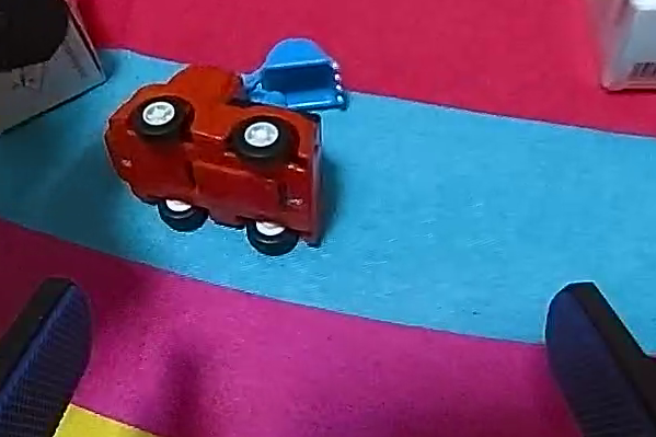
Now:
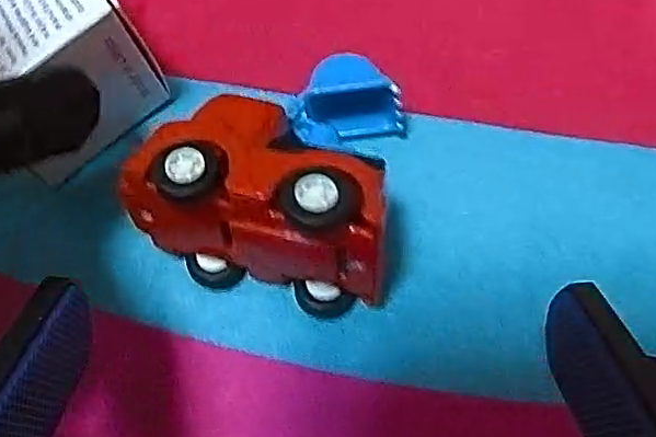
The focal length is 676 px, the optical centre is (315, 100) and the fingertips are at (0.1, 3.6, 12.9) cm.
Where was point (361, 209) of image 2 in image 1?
[297, 148]
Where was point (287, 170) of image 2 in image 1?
[240, 118]
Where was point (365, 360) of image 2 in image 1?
[303, 292]
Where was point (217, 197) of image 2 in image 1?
[183, 140]
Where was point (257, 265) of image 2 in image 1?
[216, 206]
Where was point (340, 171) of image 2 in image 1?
[282, 120]
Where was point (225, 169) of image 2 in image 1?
[190, 117]
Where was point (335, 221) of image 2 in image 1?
[276, 157]
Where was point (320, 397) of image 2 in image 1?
[262, 319]
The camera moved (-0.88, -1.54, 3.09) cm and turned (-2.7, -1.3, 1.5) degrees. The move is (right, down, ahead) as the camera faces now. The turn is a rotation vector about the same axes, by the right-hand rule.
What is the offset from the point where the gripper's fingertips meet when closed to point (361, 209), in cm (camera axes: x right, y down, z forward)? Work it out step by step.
Match in image 1: (297, 148)
Lens distortion: small
Without the rotation = (297, 148) rotated by (2.7, 1.3, -1.5) degrees = (313, 116)
Disparity in y = 116 - 209 = -93 px
Pixels from centre = 116 - 100 = 16 px
Depth = (focal length × move down - pixels from centre × move ahead) / disparity = (676 × (-1.54) - 16 × 3.09) / (-93) = (-1041.04 - 49.44) / (-93) = -1090.48 / (-93) = 11.7 cm
Right of the camera = (x - centre x) × depth / focal length = (361 - 315) × 11.7 / 676 = 0.8 cm
Down from the camera = (y - centre y) × depth / focal length = (209 - 100) × 11.7 / 676 = 1.9 cm
From the fingertips = (right, down, depth) - fingertips = (0.8, 1.9, 11.7) - (0.1, 3.6, 12.9) = (0.7, -1.7, -1.2) cm
Is that point where the fingertips would close? no
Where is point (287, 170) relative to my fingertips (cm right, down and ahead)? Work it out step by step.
Match in image 1: (240, 118)
Lens distortion: small
Without the rotation = (240, 118) rotated by (2.7, 1.3, -1.5) degrees = (256, 88)
Disparity in y = 88 - 170 = -82 px
Pixels from centre = 88 - 100 = -12 px
Depth = (focal length × move down - pixels from centre × move ahead) / disparity = (676 × (-1.54) - (-12) × 3.09) / (-82) = (-1041.04 - (-37.08)) / (-82) = -1003.96 / (-82) = 12.2 cm
Right of the camera = (x - centre x) × depth / focal length = (287 - 315) × 12.2 / 676 = -0.5 cm
Down from the camera = (y - centre y) × depth / focal length = (170 - 100) × 12.2 / 676 = 1.3 cm
From the fingertips = (right, down, depth) - fingertips = (-0.5, 1.3, 12.2) - (0.1, 3.6, 12.9) = (-0.6, -2.3, -0.7) cm
Is that point where the fingertips would close? no
